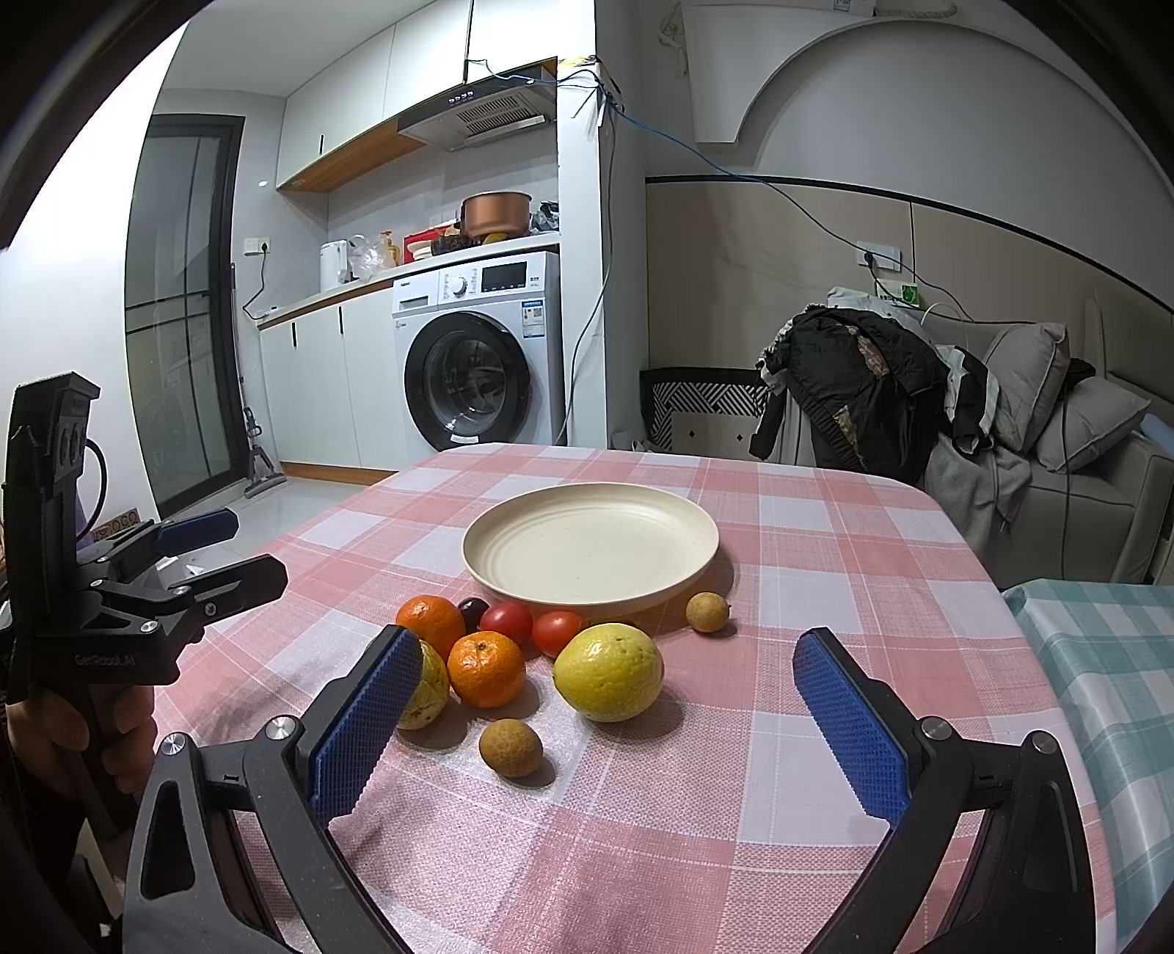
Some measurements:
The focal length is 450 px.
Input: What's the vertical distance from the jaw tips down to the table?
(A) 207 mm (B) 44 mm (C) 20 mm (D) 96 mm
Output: D
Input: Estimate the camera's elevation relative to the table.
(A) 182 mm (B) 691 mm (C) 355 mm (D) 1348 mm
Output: A
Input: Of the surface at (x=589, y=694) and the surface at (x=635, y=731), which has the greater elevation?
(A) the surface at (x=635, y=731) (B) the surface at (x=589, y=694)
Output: B
